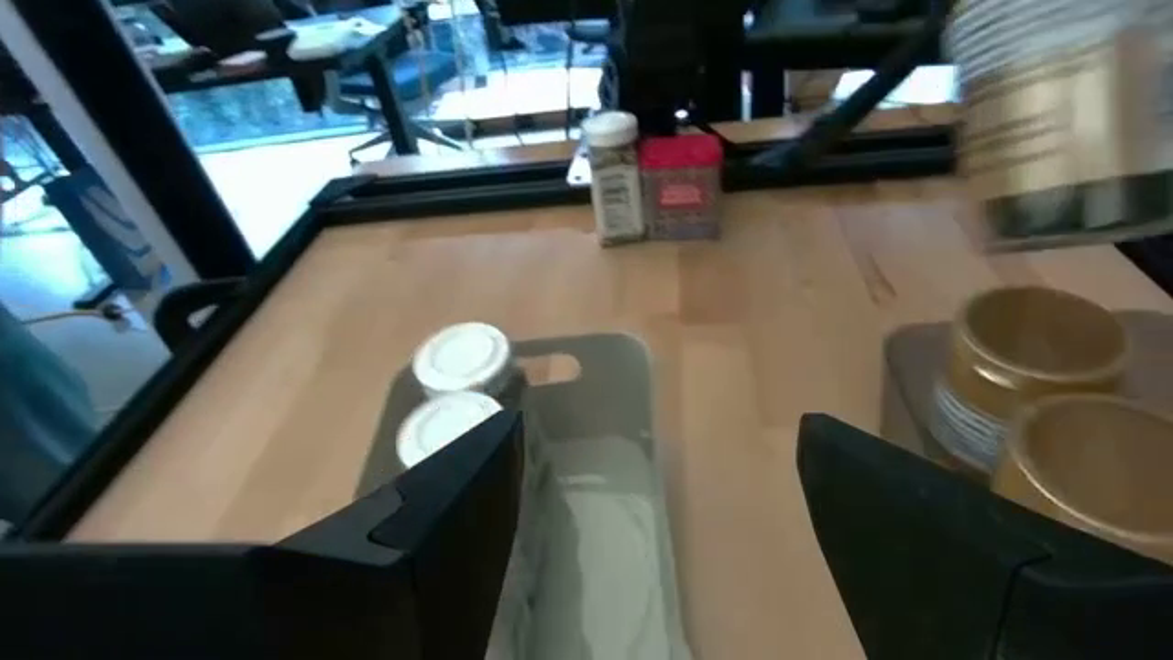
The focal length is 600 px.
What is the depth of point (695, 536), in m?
0.311
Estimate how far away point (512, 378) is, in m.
0.277
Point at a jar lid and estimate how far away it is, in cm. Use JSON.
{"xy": [449, 415], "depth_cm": 24.7}
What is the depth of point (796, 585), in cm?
28.4
